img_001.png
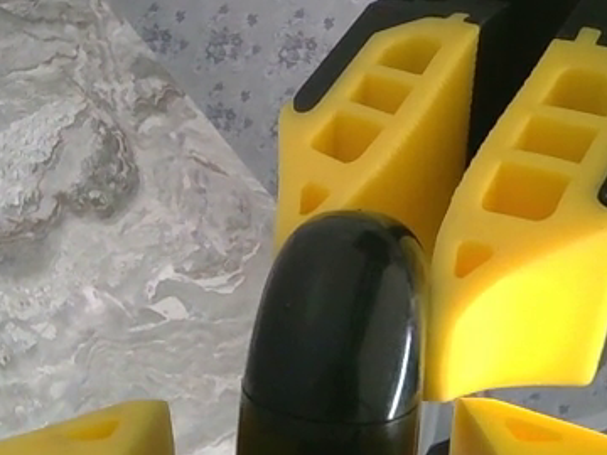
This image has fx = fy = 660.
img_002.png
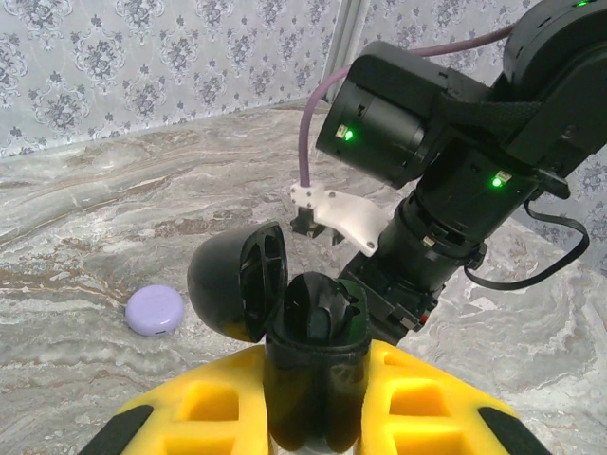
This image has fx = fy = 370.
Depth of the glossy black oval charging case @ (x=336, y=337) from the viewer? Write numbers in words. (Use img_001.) seven centimetres
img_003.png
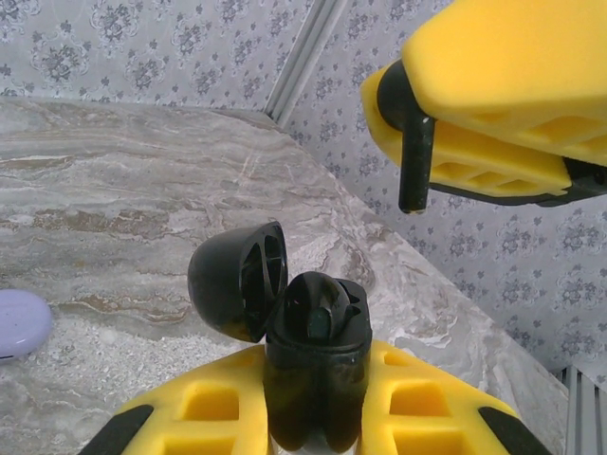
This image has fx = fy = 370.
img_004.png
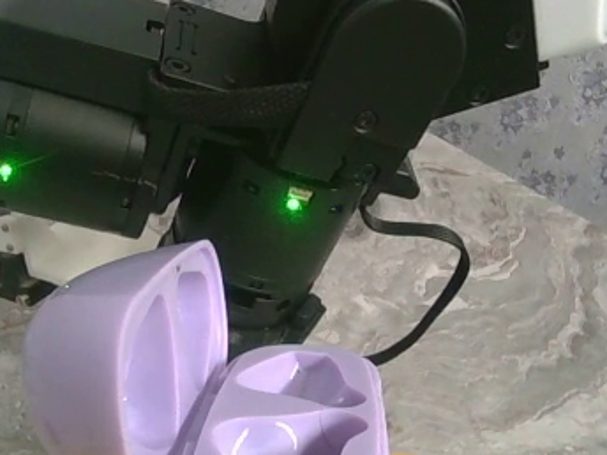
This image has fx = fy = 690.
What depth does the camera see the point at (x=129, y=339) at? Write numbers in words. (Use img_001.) forty-six centimetres
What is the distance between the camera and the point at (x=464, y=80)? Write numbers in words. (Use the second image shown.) twenty-one centimetres
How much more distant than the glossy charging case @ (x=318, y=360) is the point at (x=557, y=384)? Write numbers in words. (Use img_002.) thirty-two centimetres
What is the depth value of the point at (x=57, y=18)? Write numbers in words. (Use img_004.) nineteen centimetres
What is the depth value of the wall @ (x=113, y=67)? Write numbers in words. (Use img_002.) fifty-one centimetres
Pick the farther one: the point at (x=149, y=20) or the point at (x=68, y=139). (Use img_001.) the point at (x=149, y=20)
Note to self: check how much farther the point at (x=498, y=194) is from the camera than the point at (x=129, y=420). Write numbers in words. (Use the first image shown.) two centimetres
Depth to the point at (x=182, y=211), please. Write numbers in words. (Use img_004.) twenty-three centimetres
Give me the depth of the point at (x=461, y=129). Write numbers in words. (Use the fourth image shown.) seventy-eight centimetres
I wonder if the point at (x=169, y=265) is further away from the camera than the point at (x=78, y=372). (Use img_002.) yes
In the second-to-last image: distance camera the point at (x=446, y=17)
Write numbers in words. seven centimetres
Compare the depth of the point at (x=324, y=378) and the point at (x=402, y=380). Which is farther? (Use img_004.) the point at (x=402, y=380)
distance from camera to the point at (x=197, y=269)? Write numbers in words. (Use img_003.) seven centimetres
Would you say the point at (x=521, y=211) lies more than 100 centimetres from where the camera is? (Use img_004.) no
